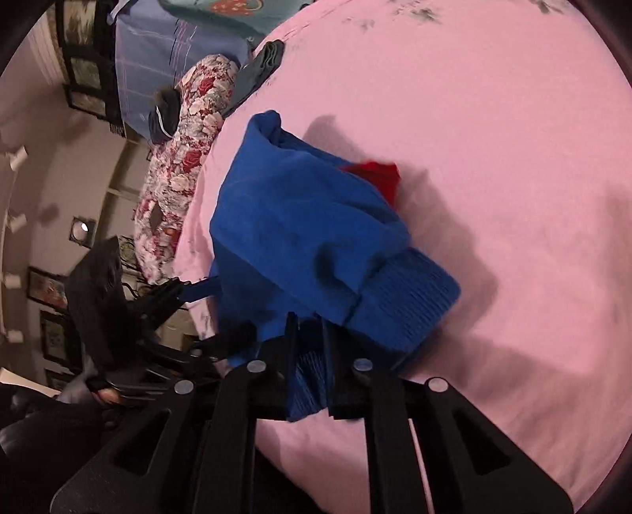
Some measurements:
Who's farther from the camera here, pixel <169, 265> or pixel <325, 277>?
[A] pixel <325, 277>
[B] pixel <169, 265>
[B]
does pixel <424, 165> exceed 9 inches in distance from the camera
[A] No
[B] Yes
[A]
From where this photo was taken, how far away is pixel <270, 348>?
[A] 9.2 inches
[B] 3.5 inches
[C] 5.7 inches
[B]
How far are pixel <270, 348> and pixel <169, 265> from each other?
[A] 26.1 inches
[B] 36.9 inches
[A]
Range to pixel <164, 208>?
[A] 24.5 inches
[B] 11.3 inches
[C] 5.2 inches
[A]
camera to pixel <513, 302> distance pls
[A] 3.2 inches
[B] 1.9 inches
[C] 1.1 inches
[A]
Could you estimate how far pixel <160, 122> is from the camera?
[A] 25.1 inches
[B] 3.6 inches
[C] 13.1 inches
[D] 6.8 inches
[A]
